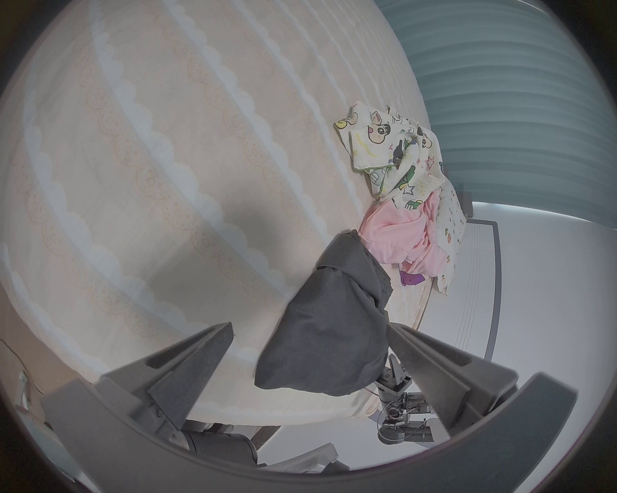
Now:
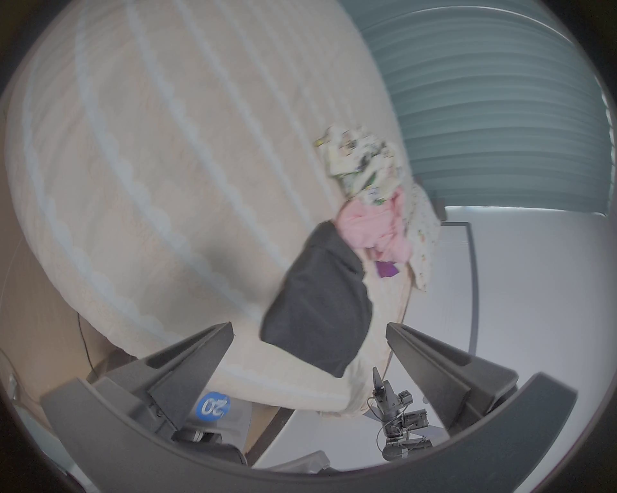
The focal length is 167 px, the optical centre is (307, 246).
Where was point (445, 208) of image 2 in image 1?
[472, 203]
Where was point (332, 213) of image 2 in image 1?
[356, 220]
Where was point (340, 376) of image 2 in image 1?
[347, 395]
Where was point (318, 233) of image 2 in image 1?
[334, 250]
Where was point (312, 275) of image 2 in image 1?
[325, 309]
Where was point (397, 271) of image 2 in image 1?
[423, 279]
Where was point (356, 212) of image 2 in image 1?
[386, 218]
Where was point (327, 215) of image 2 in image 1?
[350, 223]
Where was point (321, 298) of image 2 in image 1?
[335, 332]
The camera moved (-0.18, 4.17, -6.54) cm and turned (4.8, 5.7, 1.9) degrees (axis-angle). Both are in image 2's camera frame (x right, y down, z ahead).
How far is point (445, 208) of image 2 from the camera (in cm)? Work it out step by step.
Same point in image 1: (472, 203)
Lens distortion: too large to triangulate
Depth ≈ 128.4 cm
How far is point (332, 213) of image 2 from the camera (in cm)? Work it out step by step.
Same point in image 1: (356, 220)
Lens distortion: small
With the camera's turn undone = (356, 220) rotated by (-4.8, -5.7, -1.9) degrees = (337, 233)
Disparity in y = 233 - 213 = 20 px
Pixels from centre = 233 - 246 = -13 px
Depth = (focal length × move down - pixels from centre × move ahead) / disparity = (167 × 4.17 - (-13) × (-6.54)) / 20 = (696.39 - 85.02) / 20 = 611.37 / 20 = 30.6 cm
